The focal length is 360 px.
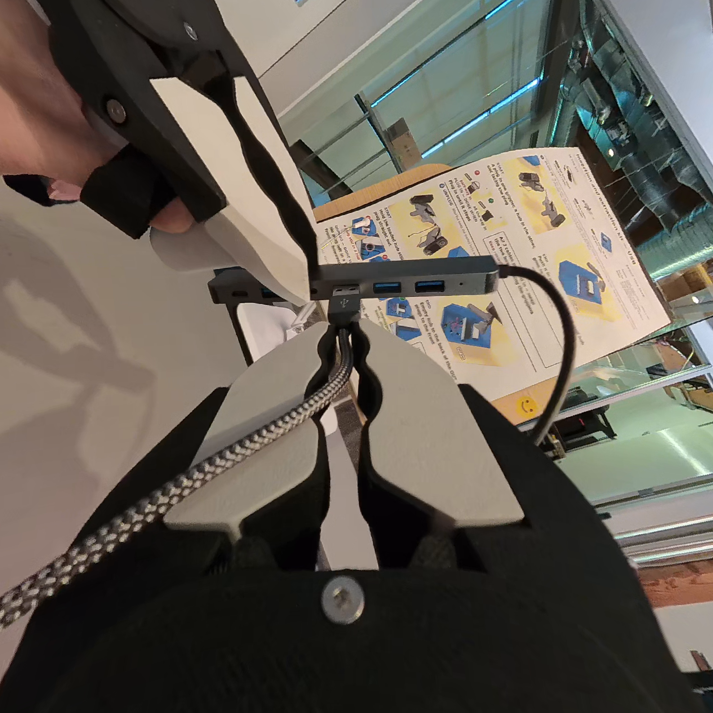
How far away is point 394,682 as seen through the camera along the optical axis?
0.144 ft

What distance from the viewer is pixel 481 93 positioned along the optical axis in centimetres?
448.9

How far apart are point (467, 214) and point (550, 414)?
32.5cm

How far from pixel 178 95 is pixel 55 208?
1.023 feet

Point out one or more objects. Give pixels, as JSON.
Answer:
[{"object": "braided USB cable", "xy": [178, 481]}]

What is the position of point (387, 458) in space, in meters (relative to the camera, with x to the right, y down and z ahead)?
(0.007, 0.021, 0.077)

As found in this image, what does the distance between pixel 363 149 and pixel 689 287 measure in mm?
3957

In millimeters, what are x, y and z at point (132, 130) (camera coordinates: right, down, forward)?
(-66, -67, 104)

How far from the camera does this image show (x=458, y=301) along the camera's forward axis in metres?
0.438

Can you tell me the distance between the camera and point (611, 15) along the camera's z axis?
7.345ft

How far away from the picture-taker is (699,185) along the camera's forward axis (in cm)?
273.3

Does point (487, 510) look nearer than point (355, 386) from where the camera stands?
Yes

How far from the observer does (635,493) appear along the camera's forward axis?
11.490ft

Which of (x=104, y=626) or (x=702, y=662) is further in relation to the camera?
(x=702, y=662)

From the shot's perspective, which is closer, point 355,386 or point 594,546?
point 594,546

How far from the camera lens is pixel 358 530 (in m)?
0.558

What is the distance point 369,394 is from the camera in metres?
0.099

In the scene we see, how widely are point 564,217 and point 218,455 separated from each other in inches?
20.91
